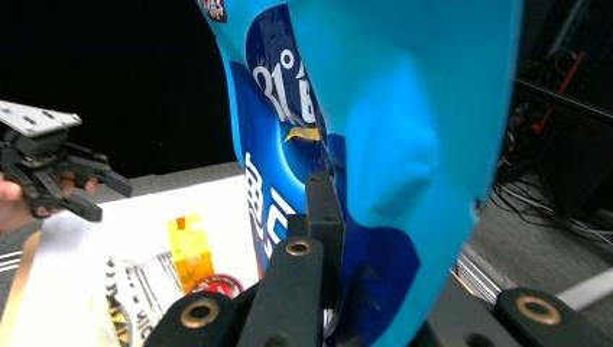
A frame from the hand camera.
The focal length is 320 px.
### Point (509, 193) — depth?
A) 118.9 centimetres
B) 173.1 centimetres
B

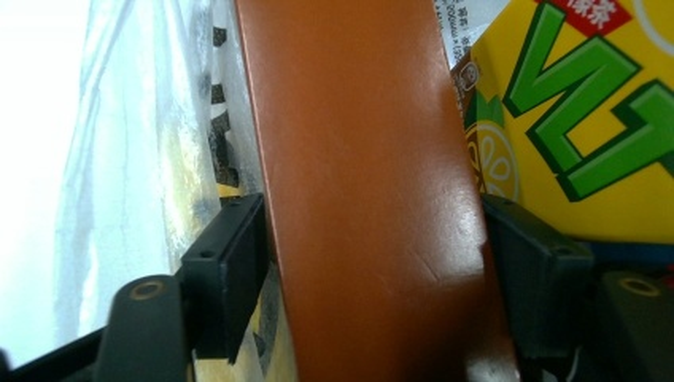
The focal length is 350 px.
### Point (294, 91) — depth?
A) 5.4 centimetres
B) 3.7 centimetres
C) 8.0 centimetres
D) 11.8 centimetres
C

